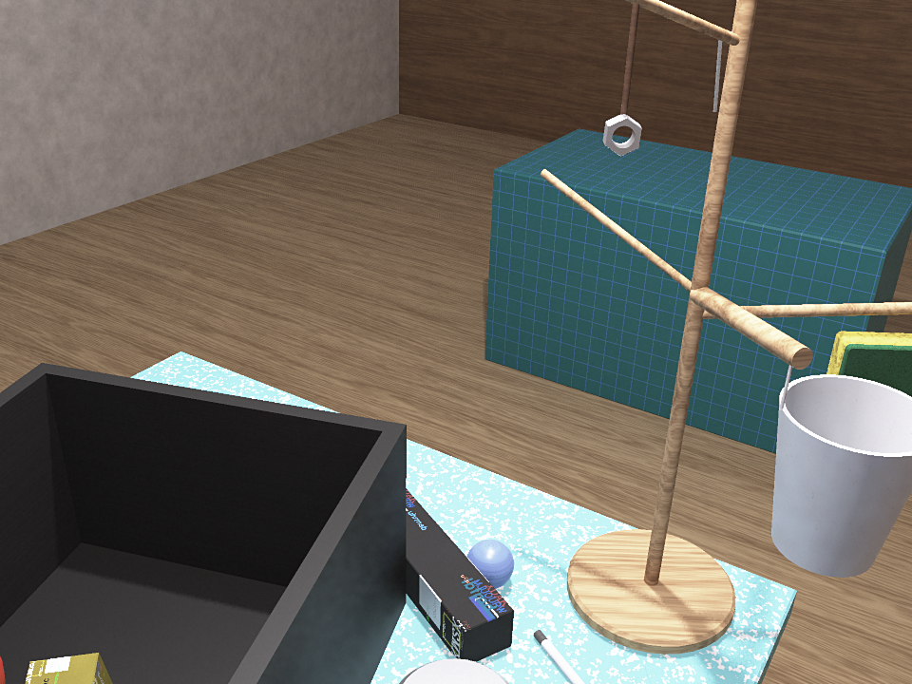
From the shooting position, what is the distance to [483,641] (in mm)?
676

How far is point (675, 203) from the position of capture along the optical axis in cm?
199.0

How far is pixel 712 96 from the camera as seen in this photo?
12.498 feet

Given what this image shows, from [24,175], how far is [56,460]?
263.3cm

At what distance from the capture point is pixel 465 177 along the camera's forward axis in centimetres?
380.6

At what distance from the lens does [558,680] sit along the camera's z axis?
0.670m

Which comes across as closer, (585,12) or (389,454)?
(389,454)

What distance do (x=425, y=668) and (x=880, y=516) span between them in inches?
11.04

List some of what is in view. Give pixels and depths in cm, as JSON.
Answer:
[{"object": "cup", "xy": [836, 482], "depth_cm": 52.6}, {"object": "nut", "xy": [631, 142], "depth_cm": 51.6}]

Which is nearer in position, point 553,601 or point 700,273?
point 700,273

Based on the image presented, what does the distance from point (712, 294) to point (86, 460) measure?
1.643 feet

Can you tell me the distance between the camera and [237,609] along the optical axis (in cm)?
72.0

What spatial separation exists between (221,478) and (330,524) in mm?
185

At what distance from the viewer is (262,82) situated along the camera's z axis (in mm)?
3835

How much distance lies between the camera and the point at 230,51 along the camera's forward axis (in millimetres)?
3640

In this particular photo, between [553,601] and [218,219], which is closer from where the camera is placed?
[553,601]

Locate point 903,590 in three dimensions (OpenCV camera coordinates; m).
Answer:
(0.827, 0.459, 1.692)

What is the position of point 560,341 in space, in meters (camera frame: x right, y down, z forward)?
(0.260, -0.001, 2.268)
